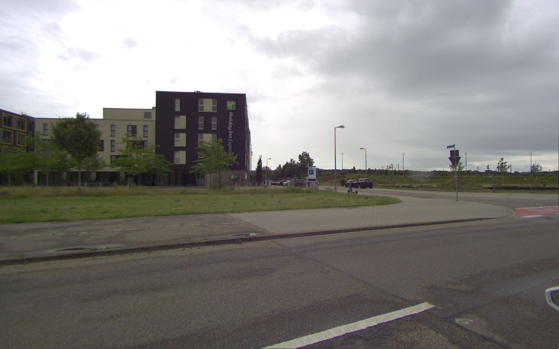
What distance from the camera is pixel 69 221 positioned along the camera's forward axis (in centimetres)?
807

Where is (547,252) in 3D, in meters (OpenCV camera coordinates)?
(5.06, 1.38, 5.47)

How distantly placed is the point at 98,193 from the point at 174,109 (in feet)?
105

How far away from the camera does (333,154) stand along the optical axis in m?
32.9

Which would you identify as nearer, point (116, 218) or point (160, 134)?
point (116, 218)

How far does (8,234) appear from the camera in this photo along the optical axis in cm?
625

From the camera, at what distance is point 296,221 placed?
8.14 meters

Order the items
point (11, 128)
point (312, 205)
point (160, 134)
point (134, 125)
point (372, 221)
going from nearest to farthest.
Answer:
point (372, 221) → point (312, 205) → point (160, 134) → point (134, 125) → point (11, 128)

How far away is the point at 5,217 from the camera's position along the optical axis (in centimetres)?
829

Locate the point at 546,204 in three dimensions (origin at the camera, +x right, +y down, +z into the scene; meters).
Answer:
(13.15, 1.33, 14.24)

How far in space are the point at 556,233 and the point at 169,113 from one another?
2053 inches

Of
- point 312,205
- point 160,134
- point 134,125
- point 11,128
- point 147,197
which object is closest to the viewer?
point 312,205

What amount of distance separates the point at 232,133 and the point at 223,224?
4516 centimetres

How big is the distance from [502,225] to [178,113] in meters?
50.2

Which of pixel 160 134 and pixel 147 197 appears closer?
pixel 147 197

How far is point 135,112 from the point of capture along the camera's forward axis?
62014 mm

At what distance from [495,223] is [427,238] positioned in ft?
11.6

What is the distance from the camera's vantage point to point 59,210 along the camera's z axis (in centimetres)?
1008

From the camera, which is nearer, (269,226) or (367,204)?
(269,226)

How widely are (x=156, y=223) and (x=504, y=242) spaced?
8.29m

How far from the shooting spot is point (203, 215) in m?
9.29

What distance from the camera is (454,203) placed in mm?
14182

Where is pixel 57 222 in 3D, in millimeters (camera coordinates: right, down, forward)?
(-6085, 1211, 7796)
